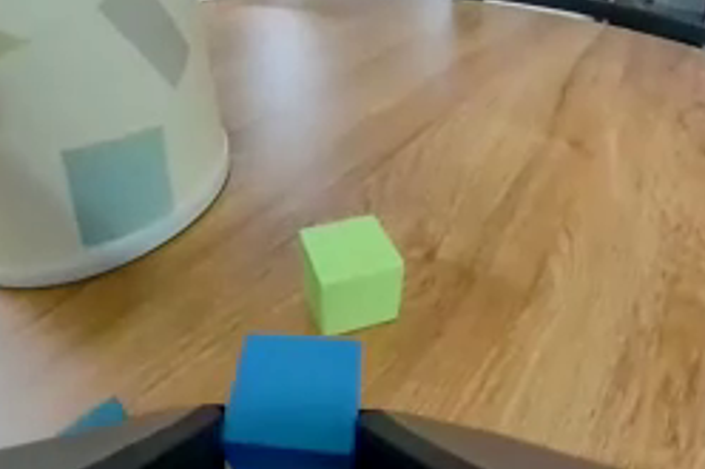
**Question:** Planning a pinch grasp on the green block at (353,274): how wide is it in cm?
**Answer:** Approximately 3.4 cm

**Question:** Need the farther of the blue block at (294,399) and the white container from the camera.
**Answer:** The white container

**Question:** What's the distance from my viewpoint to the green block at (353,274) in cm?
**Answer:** Approximately 14.0 cm

